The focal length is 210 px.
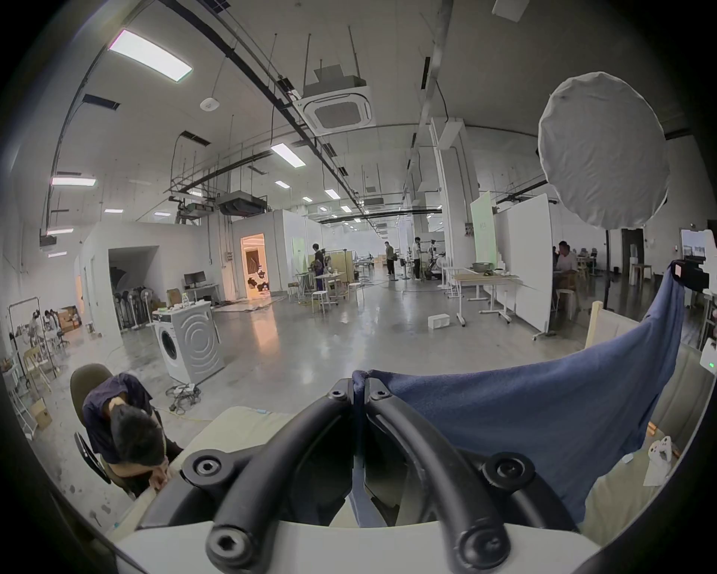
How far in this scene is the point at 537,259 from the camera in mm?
2142

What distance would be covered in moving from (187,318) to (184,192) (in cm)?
481.6

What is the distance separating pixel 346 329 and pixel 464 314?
6.866 feet

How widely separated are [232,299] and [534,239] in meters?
8.133

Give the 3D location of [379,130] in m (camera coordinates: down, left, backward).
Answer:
(-4.663, -0.628, -5.197)

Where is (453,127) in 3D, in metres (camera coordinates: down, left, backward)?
(-2.934, -1.736, -2.905)

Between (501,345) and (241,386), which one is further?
(501,345)

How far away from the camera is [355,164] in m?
6.844

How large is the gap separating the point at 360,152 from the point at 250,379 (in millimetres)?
7042

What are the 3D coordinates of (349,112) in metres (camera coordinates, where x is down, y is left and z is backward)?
(-2.501, 0.135, -2.366)

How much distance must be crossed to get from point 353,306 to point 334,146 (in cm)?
515.5

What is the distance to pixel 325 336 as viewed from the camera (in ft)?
10.714

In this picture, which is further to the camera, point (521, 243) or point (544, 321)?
point (521, 243)

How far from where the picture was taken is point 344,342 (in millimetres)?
2961

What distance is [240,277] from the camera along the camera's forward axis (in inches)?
271.05

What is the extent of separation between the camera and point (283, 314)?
15.876 ft

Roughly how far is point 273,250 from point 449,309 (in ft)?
18.788

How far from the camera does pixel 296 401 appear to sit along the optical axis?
5.476ft

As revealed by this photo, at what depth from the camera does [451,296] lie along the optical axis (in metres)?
4.808

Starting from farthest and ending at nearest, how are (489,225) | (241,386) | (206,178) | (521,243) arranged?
(206,178) > (489,225) > (521,243) > (241,386)

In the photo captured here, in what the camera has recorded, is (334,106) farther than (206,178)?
No

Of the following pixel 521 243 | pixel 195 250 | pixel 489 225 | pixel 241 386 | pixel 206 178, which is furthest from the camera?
pixel 195 250

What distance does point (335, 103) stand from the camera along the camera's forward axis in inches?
83.02
